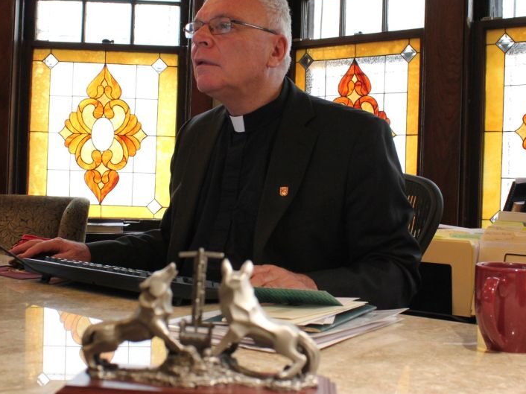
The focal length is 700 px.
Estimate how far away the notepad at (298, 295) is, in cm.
103.0
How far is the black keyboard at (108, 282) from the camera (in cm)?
132.4
